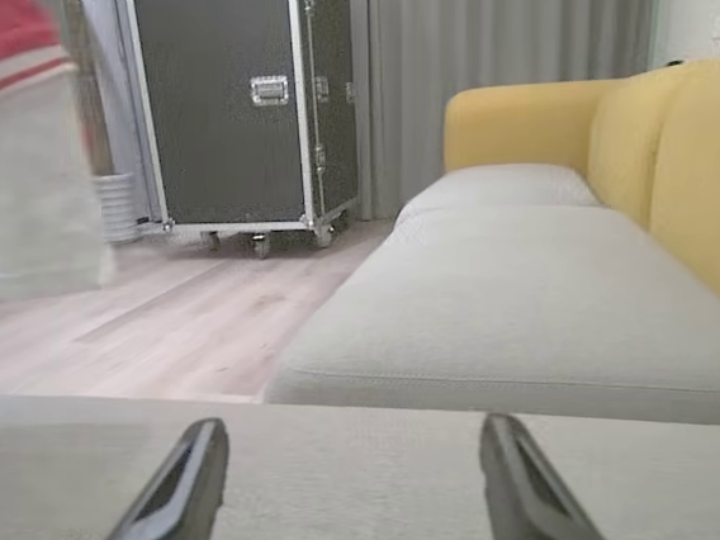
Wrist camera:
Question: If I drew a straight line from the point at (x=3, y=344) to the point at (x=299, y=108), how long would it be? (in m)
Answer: Around 1.50 m.

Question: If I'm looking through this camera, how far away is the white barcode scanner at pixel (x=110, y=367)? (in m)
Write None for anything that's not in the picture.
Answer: None

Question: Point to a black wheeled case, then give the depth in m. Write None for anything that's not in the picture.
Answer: (x=237, y=69), 2.76 m

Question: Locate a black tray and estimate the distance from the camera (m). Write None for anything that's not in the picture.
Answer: None

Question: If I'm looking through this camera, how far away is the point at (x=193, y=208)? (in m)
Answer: Close to 2.95 m.

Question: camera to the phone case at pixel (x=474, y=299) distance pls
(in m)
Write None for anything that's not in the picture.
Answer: None

